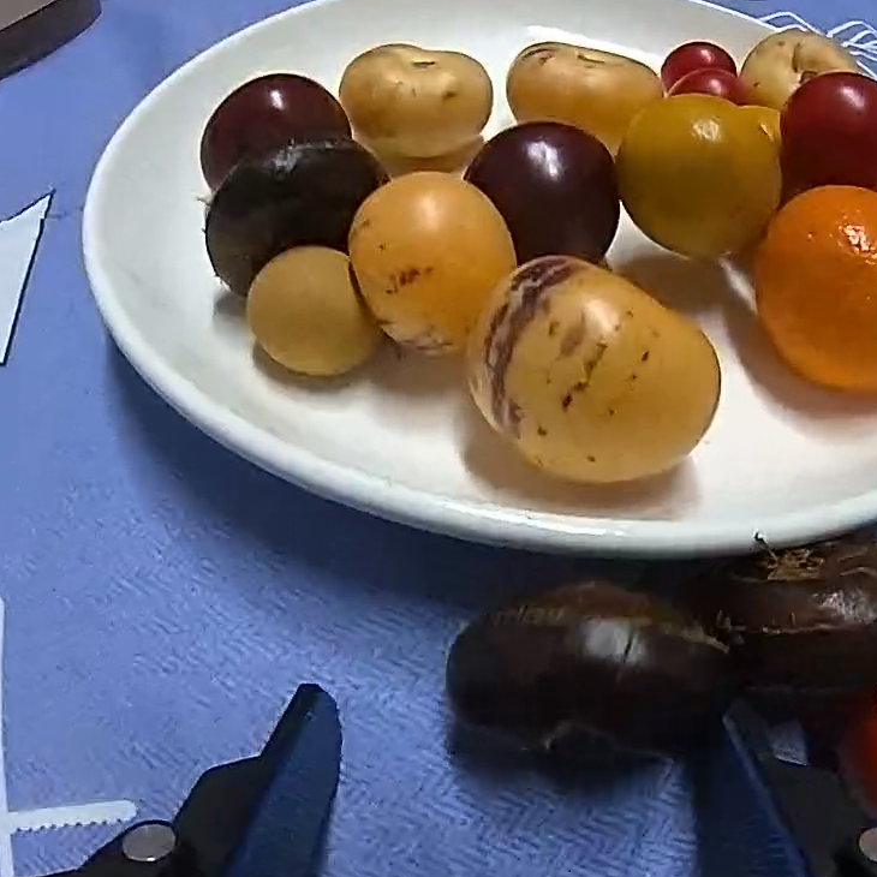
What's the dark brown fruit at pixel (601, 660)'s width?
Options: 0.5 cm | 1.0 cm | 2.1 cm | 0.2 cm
2.1 cm
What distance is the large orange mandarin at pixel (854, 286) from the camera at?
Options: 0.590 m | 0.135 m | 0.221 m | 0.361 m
0.135 m
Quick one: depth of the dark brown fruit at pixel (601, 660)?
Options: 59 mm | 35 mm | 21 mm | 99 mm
99 mm
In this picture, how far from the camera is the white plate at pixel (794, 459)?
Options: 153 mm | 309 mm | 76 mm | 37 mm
153 mm
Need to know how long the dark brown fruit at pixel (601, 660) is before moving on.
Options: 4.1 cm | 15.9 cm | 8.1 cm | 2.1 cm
4.1 cm
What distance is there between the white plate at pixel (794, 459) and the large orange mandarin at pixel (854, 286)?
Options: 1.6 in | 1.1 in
1.6 in
